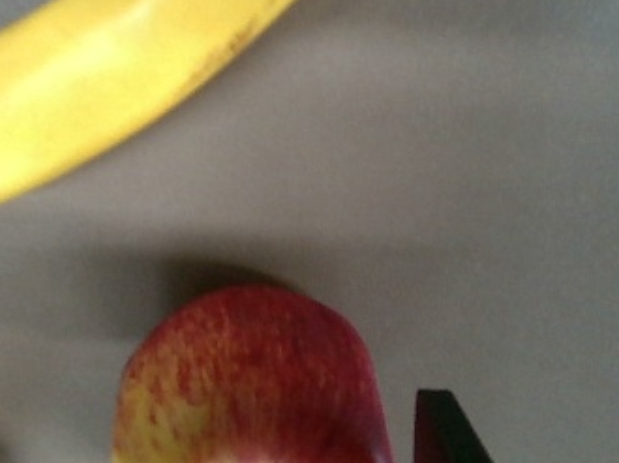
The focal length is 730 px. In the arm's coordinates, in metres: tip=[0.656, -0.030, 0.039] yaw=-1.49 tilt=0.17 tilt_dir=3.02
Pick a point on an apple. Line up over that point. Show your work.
Apple: pixel (250, 450)
Spot straight below the gripper: (200, 428)
Error right in the picture ≈ 0.012 m
Error up in the picture ≈ 0.007 m (as if seen from straight overhead; perspective puts the point's pixel below the landing spot)
Picture right, in the arm's axes = (cos(yaw), sin(yaw)) = (cos(-1.49), sin(-1.49)) = (0.081, -0.997)
Picture up, in the arm's axes = (-sin(yaw), cos(yaw)) = (0.997, 0.081)
Move = error right × picture right + error up × picture up = 0.012 × (0.081, -0.997) + 0.007 × (0.997, 0.081) = (0.008, -0.011) m
Goal = tip + move = (0.656, -0.030) + (0.008, -0.011) = (0.664, -0.041) m
Length of the move = √(0.008² + (-0.011)²) = 0.014 m
Lined up before moving (within 0.02 m)? 0.014 < 0.02, so yes
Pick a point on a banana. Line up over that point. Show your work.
Banana: pixel (87, 70)
Spot straight below the gripper: (200, 428)
Error right in the picture ≈ -0.022 m
Error up in the picture ≈ 0.081 m
Picture right, in the arm's axes = (cos(yaw), sin(yaw)) = (cos(-1.49), sin(-1.49)) = (0.081, -0.997)
Picture up, in the arm's axes = (-sin(yaw), cos(yaw)) = (0.997, 0.081)
Move = error right × picture right + error up × picture up = -0.022 × (0.081, -0.997) + 0.081 × (0.997, 0.081) = (0.079, 0.028) m
Goal = tip + move = (0.656, -0.030) + (0.079, 0.028) = (0.735, -0.002) m
Length of the move = √(0.079² + 0.028²) = 0.084 m
Lined up before moving (within 0.02 m)? 0.084 ≥ 0.02, so no
